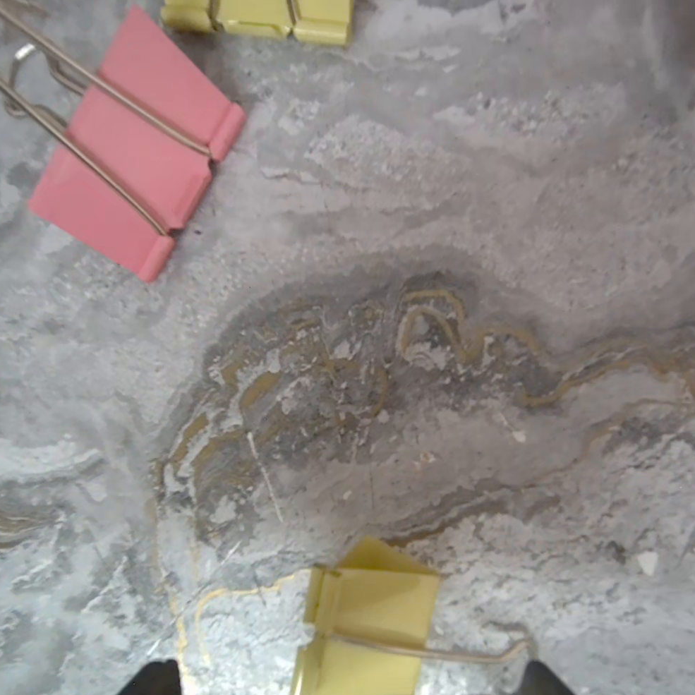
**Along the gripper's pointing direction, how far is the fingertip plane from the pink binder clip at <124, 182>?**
69 mm

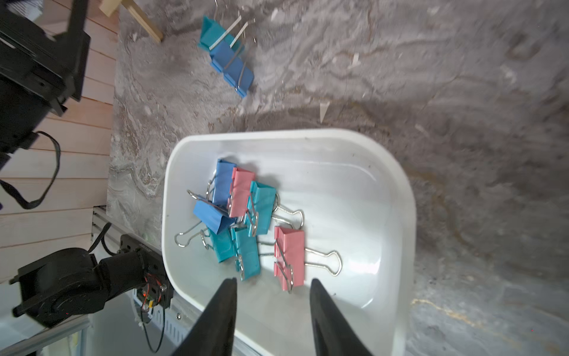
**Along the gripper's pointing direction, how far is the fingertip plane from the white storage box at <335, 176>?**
110 mm

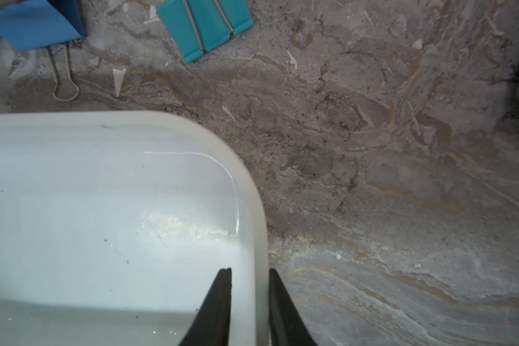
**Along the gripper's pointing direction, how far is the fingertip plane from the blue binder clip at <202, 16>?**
87 mm

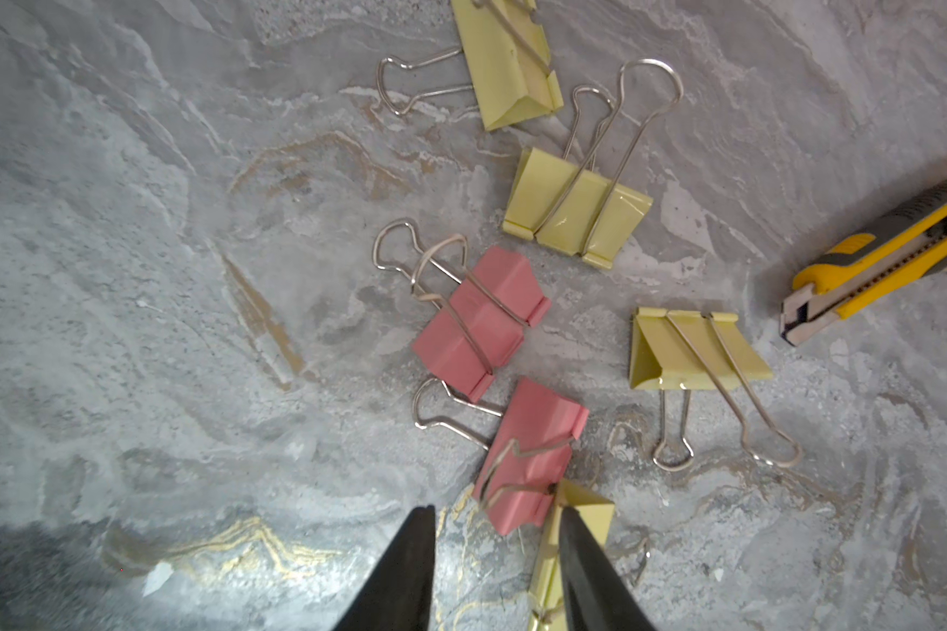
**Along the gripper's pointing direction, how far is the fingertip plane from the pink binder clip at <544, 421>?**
46 mm

